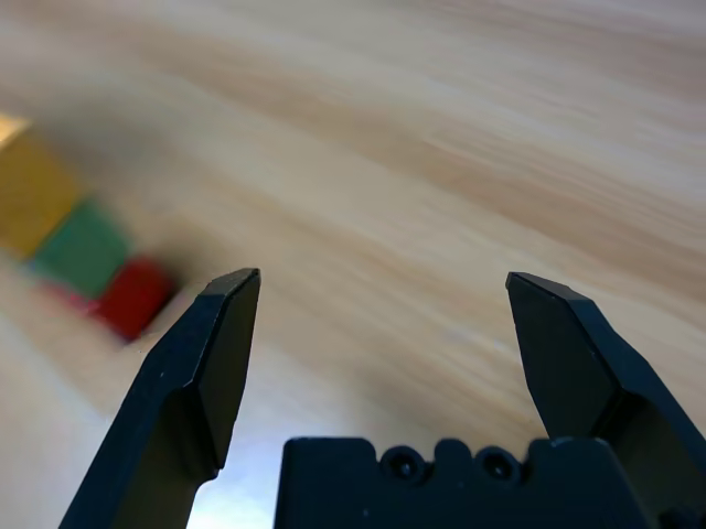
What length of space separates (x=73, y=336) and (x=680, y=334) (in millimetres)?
317

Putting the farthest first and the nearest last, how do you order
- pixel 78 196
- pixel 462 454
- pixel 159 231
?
pixel 159 231, pixel 78 196, pixel 462 454

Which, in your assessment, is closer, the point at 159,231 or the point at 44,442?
the point at 44,442

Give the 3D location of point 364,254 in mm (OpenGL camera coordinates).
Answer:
(10, 6, -251)

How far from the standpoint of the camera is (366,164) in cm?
28.9

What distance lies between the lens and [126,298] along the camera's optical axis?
0.226m

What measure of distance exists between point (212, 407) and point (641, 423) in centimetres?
8.0

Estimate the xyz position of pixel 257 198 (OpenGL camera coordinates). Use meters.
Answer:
(-0.059, 0.043, -0.288)

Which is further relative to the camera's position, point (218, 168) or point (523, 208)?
point (218, 168)

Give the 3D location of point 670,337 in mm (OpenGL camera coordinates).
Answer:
(150, -34, -200)

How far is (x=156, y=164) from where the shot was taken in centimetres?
32.2

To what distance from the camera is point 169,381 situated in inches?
3.09

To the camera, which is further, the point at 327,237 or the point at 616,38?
the point at 616,38

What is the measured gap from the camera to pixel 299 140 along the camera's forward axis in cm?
31.2

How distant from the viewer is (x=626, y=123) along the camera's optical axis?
27.4cm

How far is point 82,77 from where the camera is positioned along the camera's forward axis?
403 millimetres

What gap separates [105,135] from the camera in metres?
0.351

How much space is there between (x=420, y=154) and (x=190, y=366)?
9.36 inches

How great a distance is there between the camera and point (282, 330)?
233mm

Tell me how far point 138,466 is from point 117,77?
427 mm

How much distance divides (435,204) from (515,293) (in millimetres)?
143

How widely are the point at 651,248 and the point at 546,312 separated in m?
0.161

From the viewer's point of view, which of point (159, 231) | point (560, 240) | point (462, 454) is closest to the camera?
point (462, 454)
